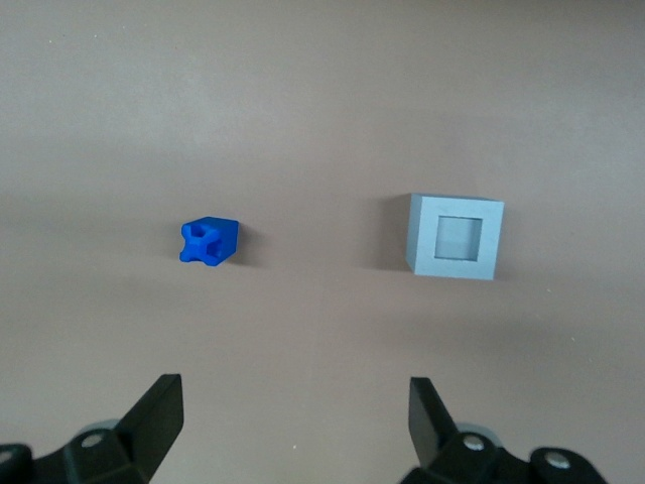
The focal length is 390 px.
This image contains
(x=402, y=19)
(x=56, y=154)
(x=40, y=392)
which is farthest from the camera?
(x=40, y=392)

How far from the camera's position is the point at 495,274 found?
522 millimetres

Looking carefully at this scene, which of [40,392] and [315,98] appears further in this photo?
[40,392]

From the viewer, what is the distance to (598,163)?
0.489 m

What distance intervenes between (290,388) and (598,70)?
0.580 metres

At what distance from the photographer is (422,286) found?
530 mm

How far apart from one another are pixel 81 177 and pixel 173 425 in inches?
19.65

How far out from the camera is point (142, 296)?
1.804 ft

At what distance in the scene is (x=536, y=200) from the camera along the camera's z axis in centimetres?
50.1

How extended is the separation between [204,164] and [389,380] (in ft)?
1.298

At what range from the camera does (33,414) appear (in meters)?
0.593

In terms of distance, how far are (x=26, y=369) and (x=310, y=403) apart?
43.1 cm

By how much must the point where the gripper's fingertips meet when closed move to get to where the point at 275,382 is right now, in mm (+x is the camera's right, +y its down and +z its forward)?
(-65, 151, 411)

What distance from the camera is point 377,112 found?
0.489m

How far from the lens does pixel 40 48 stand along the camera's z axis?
0.492 meters

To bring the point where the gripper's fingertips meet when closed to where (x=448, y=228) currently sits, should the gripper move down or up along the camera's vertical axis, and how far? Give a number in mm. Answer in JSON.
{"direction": "up", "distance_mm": 69}

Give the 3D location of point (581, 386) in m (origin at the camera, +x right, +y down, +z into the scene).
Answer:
(0.361, 0.205, 0.546)

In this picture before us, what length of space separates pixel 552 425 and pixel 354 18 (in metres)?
0.621

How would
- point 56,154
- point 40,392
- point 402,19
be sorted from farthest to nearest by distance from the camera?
point 40,392 → point 56,154 → point 402,19

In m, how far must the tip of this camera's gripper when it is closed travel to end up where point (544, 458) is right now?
0.088

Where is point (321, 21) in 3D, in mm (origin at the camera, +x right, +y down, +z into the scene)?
(-6, -271, 472)

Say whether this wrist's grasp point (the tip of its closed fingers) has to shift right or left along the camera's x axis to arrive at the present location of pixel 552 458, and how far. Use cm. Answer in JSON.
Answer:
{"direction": "right", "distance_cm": 6.3}

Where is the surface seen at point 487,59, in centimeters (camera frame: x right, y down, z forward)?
(19.6, -22.4, 47.2)

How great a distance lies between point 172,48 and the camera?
1.594ft

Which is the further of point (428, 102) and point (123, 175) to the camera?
point (123, 175)

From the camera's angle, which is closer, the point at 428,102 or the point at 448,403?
the point at 428,102

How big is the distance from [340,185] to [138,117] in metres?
0.277
